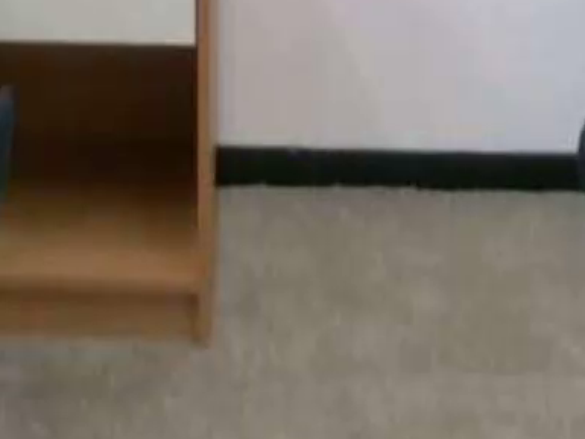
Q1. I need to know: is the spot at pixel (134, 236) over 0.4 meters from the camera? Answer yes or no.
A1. Yes

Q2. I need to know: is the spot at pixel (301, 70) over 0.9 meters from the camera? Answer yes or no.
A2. Yes

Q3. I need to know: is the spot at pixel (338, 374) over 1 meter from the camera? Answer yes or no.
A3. No

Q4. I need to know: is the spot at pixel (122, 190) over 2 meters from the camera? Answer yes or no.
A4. No

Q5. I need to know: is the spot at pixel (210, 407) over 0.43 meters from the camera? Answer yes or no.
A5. Yes

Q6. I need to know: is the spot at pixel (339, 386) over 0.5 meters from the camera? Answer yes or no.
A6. Yes

